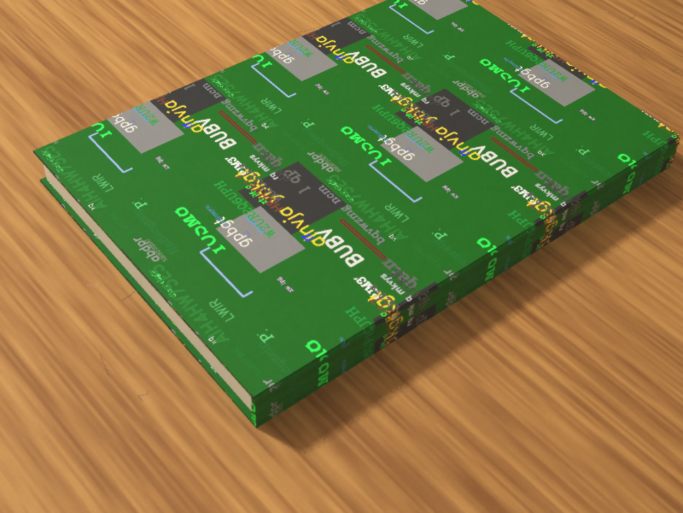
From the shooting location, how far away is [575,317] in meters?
0.323

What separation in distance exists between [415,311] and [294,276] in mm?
39

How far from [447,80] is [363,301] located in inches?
4.56

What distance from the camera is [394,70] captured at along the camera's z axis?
1.264 ft

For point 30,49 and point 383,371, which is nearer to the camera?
point 383,371

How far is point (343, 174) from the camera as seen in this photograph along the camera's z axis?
34.4 centimetres

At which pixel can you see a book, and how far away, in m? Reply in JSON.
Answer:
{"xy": [347, 187], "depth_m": 0.339}

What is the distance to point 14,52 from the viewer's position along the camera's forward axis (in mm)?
407

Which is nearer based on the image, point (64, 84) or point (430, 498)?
point (430, 498)

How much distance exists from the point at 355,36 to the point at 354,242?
113mm

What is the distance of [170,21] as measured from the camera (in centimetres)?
42.6

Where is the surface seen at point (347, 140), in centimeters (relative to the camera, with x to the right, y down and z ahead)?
(0.2, -4.1, 35.6)

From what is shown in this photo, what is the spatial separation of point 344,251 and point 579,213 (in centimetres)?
8.6

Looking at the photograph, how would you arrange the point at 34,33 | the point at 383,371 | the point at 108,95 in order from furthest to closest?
1. the point at 34,33
2. the point at 108,95
3. the point at 383,371

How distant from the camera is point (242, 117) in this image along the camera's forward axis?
362 millimetres

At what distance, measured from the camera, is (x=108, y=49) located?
0.411 m

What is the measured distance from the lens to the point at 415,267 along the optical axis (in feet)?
1.035

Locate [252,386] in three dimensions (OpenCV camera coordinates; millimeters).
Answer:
(-25, 36, 282)
